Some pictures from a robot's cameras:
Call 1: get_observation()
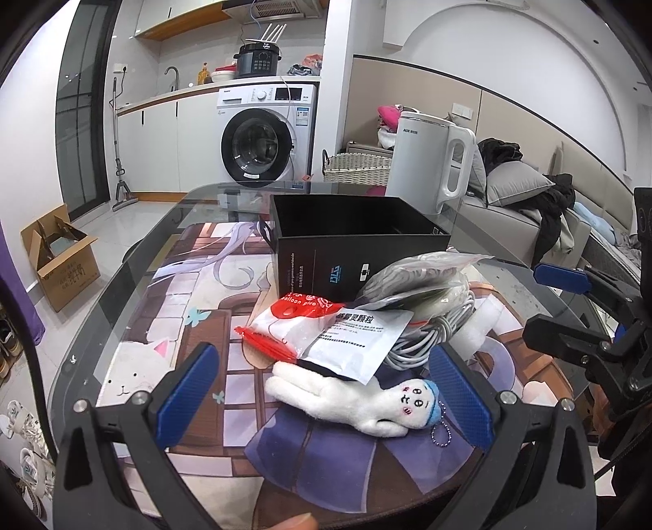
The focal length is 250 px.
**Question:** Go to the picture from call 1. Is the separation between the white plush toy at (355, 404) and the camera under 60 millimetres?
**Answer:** No.

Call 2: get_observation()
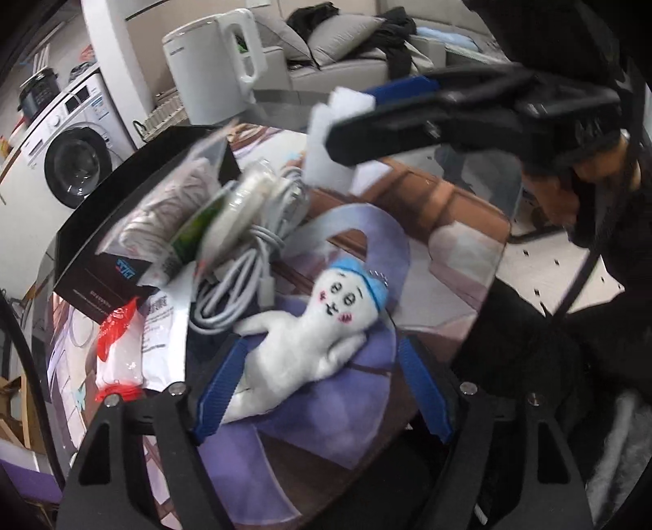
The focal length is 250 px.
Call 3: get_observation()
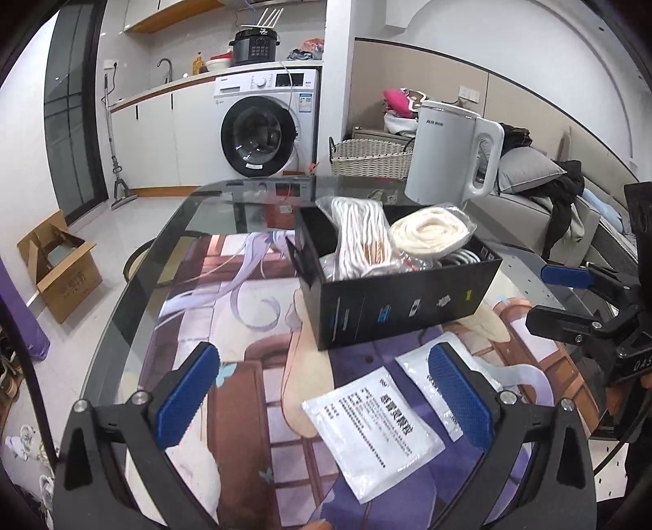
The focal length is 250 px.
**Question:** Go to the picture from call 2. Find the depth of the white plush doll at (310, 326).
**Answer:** Roughly 116 millimetres.

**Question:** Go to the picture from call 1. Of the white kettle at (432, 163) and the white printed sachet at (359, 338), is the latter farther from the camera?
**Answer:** No.

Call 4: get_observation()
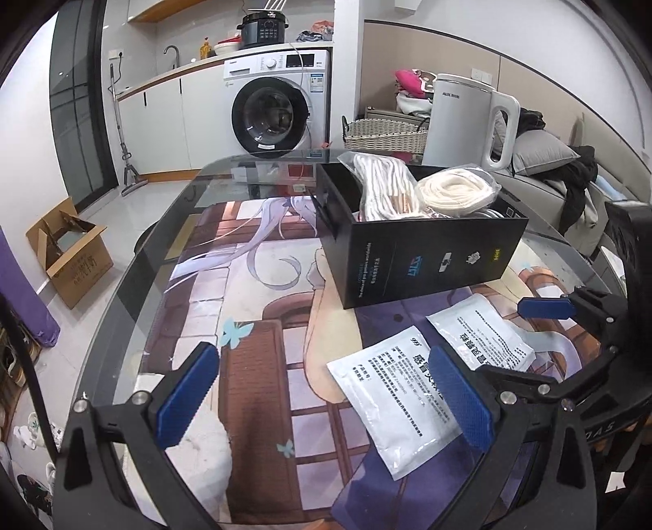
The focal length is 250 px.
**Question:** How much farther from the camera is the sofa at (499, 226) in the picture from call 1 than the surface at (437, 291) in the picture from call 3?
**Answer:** 947 millimetres.

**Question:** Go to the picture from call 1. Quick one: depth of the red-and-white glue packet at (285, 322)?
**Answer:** Roughly 174 millimetres.

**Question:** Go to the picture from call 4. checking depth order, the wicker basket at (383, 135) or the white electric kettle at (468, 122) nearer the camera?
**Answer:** The white electric kettle.

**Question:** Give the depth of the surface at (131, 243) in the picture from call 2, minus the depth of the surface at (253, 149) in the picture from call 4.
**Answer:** -1186 millimetres.

